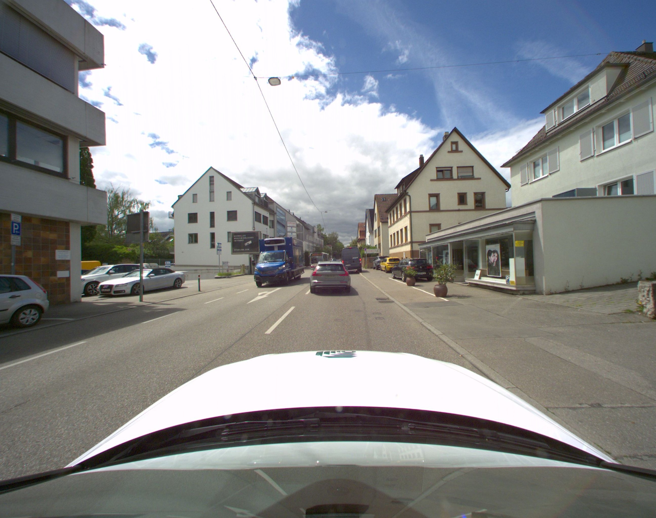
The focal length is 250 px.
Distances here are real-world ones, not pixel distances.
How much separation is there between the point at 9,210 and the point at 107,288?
4944 mm

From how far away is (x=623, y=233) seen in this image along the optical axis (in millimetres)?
7916

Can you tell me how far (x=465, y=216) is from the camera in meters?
23.2

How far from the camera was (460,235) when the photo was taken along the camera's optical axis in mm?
11987

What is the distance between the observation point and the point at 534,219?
821 centimetres

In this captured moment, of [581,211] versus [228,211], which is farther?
[228,211]

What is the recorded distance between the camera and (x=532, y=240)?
8.29 m

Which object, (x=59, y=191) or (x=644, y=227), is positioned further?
(x=59, y=191)

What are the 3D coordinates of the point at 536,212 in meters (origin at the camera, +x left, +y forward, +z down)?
(-6.79, 8.16, -1.50)

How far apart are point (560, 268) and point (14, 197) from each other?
722 inches

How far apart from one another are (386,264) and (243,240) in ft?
59.3

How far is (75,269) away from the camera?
10.6 metres

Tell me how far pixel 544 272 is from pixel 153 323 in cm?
1168

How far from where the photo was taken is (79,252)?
1072 centimetres

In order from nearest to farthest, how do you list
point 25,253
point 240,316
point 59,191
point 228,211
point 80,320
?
point 240,316, point 80,320, point 25,253, point 59,191, point 228,211

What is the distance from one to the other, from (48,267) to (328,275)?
36.2 feet

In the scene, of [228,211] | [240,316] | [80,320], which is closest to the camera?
[240,316]

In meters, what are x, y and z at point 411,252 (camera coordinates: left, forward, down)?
(-7.47, 23.26, -0.52)

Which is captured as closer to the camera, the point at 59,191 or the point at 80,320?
the point at 80,320

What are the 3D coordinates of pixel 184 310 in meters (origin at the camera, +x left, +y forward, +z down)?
(4.89, 8.11, 1.72)

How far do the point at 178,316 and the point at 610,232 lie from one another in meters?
13.7

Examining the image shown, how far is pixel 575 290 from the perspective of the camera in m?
7.79

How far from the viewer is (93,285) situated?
13.3 meters
